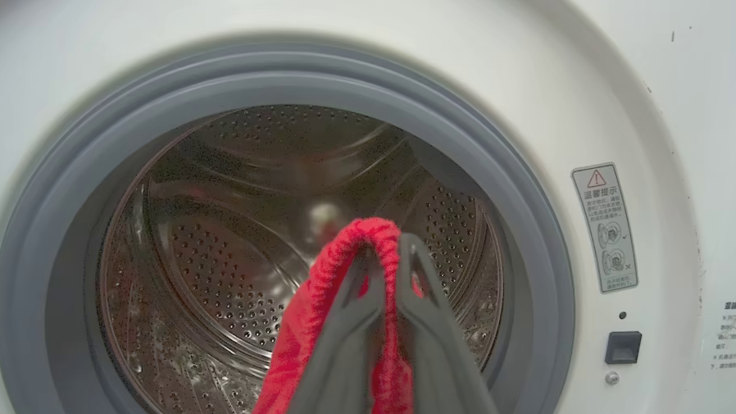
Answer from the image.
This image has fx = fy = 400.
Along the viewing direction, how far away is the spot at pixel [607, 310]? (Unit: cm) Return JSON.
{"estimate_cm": 21.0}
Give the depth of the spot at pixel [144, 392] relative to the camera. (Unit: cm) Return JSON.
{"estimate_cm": 29.6}
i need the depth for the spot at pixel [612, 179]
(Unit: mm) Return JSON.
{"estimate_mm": 193}
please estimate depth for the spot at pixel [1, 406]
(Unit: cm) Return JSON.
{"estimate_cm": 20.7}
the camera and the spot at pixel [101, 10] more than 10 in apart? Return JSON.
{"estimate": false}
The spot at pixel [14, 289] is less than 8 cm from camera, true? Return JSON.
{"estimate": false}
